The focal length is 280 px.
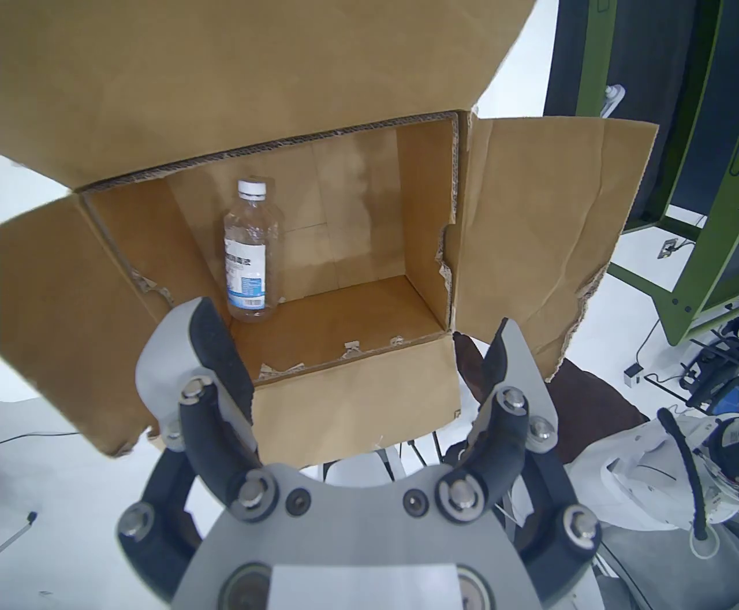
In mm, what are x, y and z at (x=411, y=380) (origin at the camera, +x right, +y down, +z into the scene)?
(66, 92, 345)

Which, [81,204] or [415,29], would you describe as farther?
[81,204]

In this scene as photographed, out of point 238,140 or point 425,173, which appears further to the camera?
point 425,173

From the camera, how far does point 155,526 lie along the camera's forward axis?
0.068m

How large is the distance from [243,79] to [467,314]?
289mm

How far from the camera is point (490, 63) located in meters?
0.165

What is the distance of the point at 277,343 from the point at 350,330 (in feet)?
0.323

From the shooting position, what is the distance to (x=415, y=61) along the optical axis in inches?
5.98

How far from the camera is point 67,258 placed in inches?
6.51

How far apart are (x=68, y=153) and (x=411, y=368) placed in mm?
350

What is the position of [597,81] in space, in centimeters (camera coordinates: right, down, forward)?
(48.6, -45.9, 50.5)

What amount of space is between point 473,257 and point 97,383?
12.64 inches

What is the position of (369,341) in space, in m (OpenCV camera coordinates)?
(0.013, 0.043, 0.348)

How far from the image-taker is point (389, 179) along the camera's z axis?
377 millimetres

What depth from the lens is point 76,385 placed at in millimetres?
156

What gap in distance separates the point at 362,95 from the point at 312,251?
0.849ft

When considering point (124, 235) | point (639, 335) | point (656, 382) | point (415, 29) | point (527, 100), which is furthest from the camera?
point (656, 382)

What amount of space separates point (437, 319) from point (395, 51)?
279 mm

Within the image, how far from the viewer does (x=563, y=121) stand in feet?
0.556

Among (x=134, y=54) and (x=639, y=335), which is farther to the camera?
(x=639, y=335)

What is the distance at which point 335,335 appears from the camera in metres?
0.368

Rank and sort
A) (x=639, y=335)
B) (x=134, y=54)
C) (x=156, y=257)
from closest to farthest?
(x=134, y=54) → (x=156, y=257) → (x=639, y=335)

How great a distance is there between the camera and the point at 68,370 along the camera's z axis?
15.3cm
